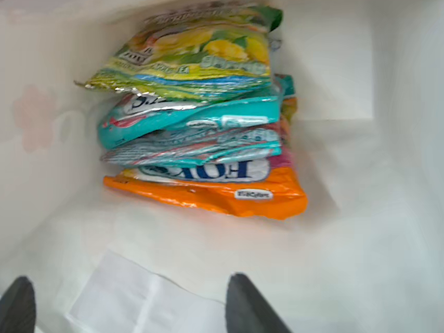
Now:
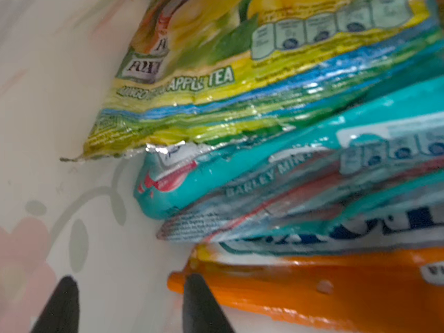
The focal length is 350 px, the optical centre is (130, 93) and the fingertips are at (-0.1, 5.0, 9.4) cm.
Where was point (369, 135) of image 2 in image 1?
[234, 120]
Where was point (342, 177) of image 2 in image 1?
[217, 143]
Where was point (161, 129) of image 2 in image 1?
[141, 85]
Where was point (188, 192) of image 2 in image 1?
[138, 129]
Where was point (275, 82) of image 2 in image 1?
[206, 79]
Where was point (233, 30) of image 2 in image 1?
[194, 53]
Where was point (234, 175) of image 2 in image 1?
[167, 124]
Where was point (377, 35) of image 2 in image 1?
[250, 74]
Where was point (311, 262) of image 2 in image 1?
[187, 183]
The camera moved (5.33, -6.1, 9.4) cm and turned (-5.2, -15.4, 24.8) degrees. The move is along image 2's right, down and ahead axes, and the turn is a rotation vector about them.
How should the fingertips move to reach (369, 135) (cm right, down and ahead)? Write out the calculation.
In image 1: (234, 120)
Lens distortion: small
Without the rotation = (234, 120) rotated by (5.2, 15.4, -24.8) degrees = (341, 16)
Parallax in y = 16 - 135 = -119 px
Pixels from centre = 16 - 93 = -77 px
Depth = (focal length * move down - pixels from centre * move ahead) / parallax = (350 * (-6.1) - (-77) * 9.4) / (-119) = (-2135 - (-723.8)) / (-119) = -1411.2 / (-119) = 11.9 cm
Right of the camera = (x - centre x) * depth / focal length = (369 - 130) * 11.9 / 350 = 8.1 cm
Down from the camera = (y - centre y) * depth / focal length = (135 - 93) * 11.9 / 350 = 1.4 cm
Offset = (right, down, depth) - fingertips = (8.1, 1.4, 11.9) - (-0.1, 5.0, 9.4) = (8.2, -3.6, 2.5) cm
Would closing now pinch that exact spot? no
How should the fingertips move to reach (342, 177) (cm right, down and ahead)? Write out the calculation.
In image 1: (217, 143)
Lens distortion: small
Without the rotation = (217, 143) rotated by (5.2, 15.4, -24.8) degrees = (331, 48)
Parallax in y = 48 - 177 = -129 px
Pixels from centre = 48 - 93 = -45 px
Depth = (focal length * move down - pixels from centre * move ahead) / parallax = (350 * (-6.1) - (-45) * 9.4) / (-129) = (-2135 - (-423)) / (-129) = -1712 / (-129) = 13.3 cm
Right of the camera ~ 8.1 cm
Down from the camera ~ 3.0 cm
Offset = (right, down, depth) - fingertips = (8.1, 3.0, 13.3) - (-0.1, 5.0, 9.4) = (8.2, -2.0, 3.9) cm
Would closing now pinch that exact spot? no
